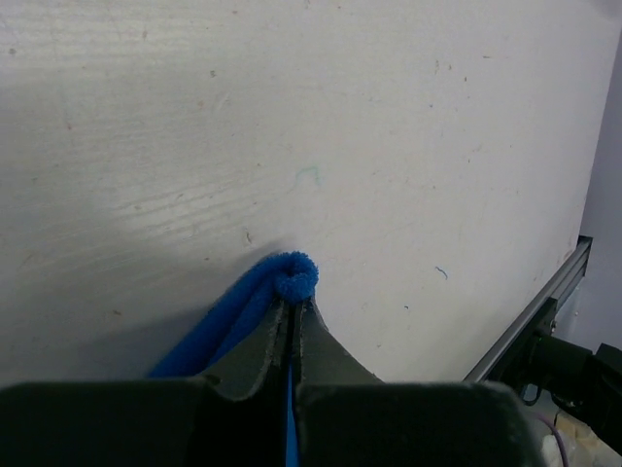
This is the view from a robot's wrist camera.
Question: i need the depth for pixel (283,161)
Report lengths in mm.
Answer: 145 millimetres

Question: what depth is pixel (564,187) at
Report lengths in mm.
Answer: 451 millimetres

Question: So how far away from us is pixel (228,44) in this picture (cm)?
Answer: 11.9 centimetres

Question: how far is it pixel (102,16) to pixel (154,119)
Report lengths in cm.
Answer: 2.7 centimetres

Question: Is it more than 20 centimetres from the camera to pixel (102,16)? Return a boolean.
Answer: false

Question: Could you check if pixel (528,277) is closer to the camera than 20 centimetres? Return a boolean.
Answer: false

